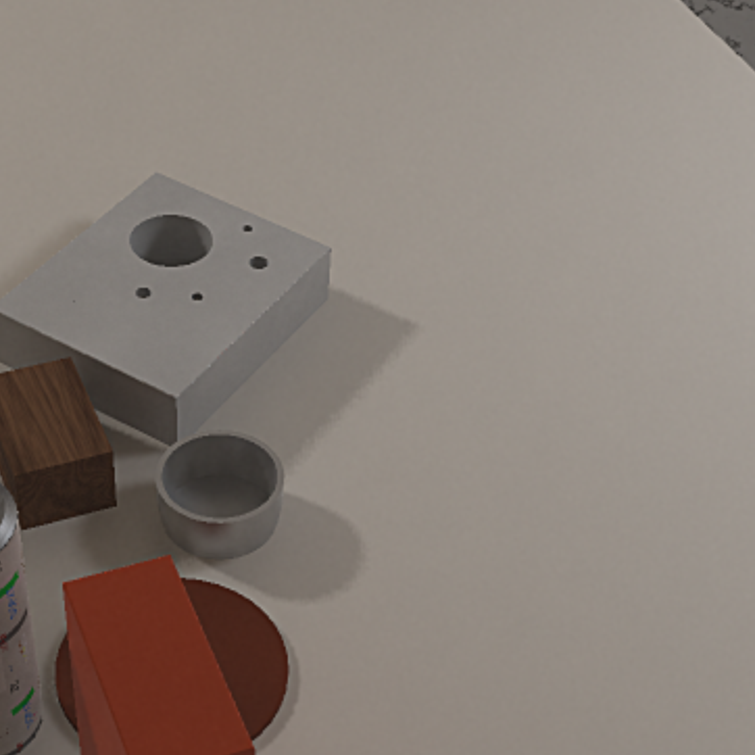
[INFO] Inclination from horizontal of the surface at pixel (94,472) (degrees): 90°
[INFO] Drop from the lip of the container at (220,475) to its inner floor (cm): 2.6 cm
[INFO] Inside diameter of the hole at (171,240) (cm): 4.5 cm
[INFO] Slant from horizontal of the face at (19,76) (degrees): 0°
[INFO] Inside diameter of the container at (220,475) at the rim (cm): 5.5 cm
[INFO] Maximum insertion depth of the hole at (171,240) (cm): 3.0 cm
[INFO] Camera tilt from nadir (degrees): 47°
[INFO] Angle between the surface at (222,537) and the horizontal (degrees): 87°
